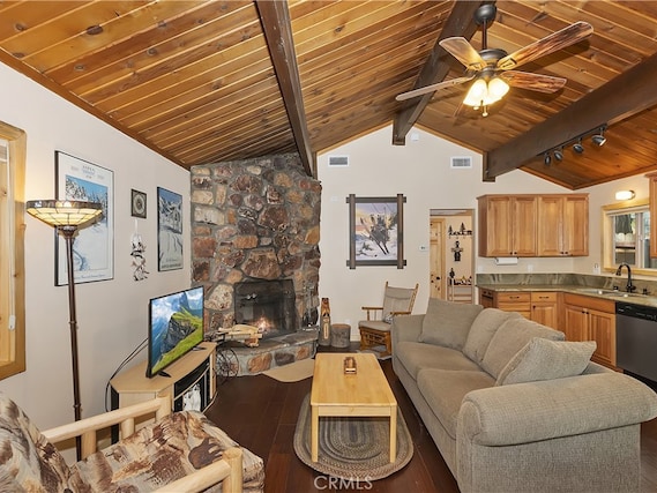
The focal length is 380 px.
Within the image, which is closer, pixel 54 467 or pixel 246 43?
pixel 54 467

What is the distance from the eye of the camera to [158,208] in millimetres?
3680

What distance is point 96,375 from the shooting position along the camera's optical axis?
270 cm

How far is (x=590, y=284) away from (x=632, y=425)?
4090mm

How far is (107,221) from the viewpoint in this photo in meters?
2.80

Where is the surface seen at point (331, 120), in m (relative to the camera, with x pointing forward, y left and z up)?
(4.55, -0.04, 1.51)

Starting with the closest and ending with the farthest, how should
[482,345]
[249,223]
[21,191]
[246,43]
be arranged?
[21,191] → [246,43] → [482,345] → [249,223]

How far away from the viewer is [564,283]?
586 cm

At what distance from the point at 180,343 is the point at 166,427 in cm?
134

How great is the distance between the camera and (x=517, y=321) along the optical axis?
2.91m

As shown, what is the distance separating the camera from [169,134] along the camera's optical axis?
3416 mm

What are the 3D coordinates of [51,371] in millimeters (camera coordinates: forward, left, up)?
(2213, 1606, -723)

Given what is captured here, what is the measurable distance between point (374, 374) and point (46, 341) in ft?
7.10

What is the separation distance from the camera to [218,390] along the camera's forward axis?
383 centimetres

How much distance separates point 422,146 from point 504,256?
2114 mm

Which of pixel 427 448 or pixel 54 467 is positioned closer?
pixel 54 467

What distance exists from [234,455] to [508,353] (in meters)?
2.04

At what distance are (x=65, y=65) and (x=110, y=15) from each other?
46 centimetres

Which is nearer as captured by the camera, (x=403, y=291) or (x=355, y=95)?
(x=355, y=95)

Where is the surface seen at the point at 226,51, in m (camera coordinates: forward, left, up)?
(2.41, 0.64, 1.24)

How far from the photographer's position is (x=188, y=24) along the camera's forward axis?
206 cm

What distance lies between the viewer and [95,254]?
104 inches

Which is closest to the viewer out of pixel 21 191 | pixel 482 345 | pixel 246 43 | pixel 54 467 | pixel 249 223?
pixel 54 467
